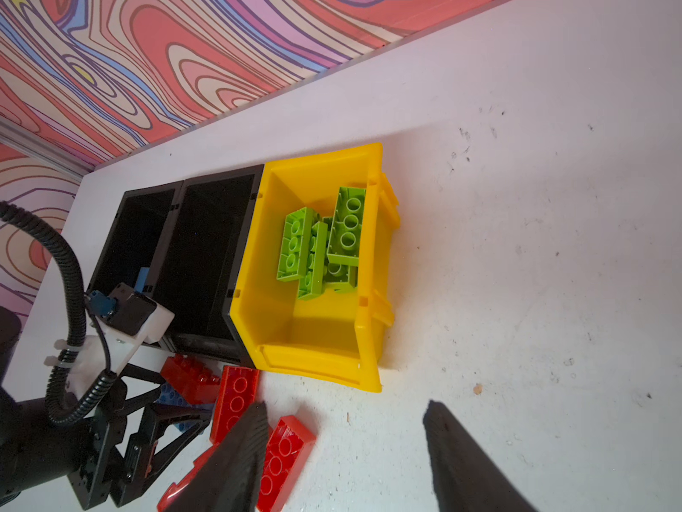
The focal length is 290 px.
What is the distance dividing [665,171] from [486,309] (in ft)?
0.548

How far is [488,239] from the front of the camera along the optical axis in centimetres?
25.4

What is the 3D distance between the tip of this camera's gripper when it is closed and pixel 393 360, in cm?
16.8

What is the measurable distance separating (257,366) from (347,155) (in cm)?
19.7

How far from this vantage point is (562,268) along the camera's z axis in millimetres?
223

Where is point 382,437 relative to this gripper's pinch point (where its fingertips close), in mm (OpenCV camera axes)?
(32, 90, 142)

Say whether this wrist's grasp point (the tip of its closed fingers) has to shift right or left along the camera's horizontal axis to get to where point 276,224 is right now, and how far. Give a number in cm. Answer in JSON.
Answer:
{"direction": "left", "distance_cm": 6.6}

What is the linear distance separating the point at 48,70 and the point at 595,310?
812 millimetres

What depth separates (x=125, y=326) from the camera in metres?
0.248

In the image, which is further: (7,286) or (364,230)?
(7,286)

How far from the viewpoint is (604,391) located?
0.190 m

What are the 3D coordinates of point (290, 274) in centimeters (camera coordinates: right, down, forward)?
(-4.7, 1.6, 27.0)

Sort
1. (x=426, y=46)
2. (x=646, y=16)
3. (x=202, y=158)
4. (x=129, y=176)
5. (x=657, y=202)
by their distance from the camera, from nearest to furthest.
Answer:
(x=657, y=202), (x=646, y=16), (x=426, y=46), (x=202, y=158), (x=129, y=176)

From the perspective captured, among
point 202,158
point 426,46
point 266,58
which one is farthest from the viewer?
point 202,158

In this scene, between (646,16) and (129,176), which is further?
(129,176)

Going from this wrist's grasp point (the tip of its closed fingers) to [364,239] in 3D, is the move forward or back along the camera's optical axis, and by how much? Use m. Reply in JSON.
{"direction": "forward", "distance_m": 0.121}

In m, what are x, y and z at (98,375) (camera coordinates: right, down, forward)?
(-0.188, 0.086, 0.227)

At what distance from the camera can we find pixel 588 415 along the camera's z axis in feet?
0.620

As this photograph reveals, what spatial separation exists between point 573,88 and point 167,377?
49.8 cm

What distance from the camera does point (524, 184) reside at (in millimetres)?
257

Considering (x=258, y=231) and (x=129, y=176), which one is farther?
(x=129, y=176)

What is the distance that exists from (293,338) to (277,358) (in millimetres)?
39

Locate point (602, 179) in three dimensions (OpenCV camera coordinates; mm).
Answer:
(217, -59, 232)

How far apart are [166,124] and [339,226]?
0.512 meters

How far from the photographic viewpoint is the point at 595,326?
8.00 inches

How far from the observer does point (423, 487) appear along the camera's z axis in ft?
0.702

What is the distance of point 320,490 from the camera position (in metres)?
0.244
